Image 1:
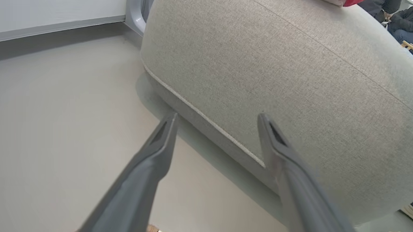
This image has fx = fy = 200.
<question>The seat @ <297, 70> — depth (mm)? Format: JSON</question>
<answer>{"answer_mm": 262}</answer>
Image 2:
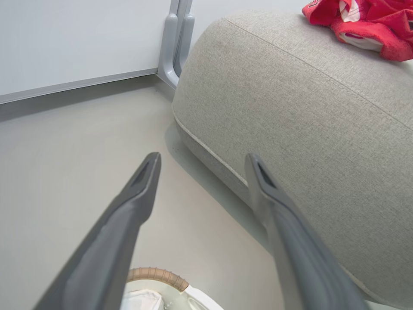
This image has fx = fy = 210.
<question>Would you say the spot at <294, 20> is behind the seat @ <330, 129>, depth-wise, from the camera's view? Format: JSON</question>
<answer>{"answer": true}</answer>
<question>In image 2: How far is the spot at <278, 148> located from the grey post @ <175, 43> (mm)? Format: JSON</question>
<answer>{"answer_mm": 497}</answer>
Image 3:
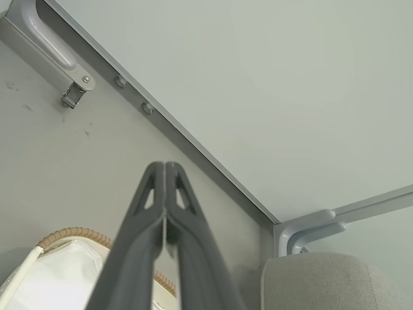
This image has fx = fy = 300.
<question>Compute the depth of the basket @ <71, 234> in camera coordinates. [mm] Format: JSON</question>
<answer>{"answer_mm": 340}</answer>
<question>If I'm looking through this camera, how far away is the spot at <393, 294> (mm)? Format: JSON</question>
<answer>{"answer_mm": 603}</answer>
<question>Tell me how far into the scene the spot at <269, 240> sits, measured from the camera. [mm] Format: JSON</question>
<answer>{"answer_mm": 1030}</answer>
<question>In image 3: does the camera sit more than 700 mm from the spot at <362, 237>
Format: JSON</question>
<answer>{"answer": true}</answer>
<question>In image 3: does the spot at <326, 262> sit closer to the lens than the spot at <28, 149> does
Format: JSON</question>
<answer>{"answer": false}</answer>
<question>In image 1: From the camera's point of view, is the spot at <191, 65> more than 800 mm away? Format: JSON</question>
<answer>{"answer": false}</answer>
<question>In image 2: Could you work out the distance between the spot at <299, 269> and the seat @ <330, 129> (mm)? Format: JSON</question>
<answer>{"answer_mm": 258}</answer>
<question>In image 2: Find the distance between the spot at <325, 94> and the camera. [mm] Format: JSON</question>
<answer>{"answer_mm": 272}</answer>
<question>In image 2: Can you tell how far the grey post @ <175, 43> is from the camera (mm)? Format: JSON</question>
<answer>{"answer_mm": 626}</answer>
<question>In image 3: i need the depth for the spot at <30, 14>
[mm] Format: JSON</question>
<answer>{"answer_mm": 480}</answer>
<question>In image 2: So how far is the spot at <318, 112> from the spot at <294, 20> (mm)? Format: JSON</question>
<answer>{"answer_mm": 178}</answer>
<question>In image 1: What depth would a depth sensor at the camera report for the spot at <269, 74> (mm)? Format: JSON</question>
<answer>{"answer_mm": 277}</answer>
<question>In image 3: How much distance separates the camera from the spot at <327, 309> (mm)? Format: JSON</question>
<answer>{"answer_mm": 570}</answer>
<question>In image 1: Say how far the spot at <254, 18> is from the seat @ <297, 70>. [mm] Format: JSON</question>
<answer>{"answer_mm": 95}</answer>
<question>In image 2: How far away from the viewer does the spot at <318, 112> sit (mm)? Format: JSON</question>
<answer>{"answer_mm": 275}</answer>
